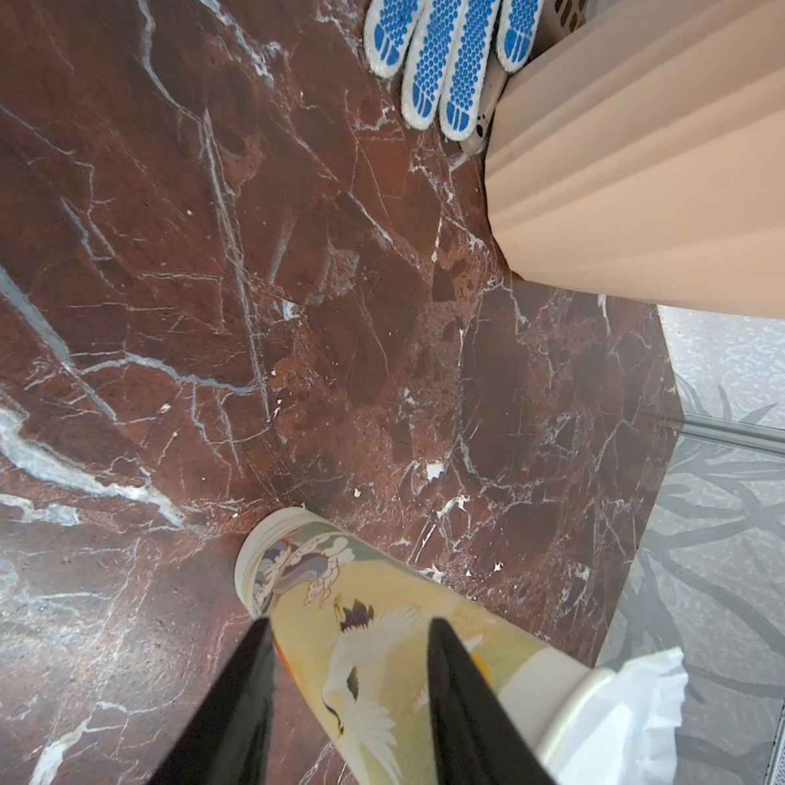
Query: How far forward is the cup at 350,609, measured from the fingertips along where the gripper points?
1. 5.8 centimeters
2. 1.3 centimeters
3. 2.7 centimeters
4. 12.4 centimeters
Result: 1. 5.8 centimeters
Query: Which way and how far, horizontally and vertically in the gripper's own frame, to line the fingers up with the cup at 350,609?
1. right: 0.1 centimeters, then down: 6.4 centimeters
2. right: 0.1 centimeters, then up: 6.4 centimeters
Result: 1. right: 0.1 centimeters, then down: 6.4 centimeters
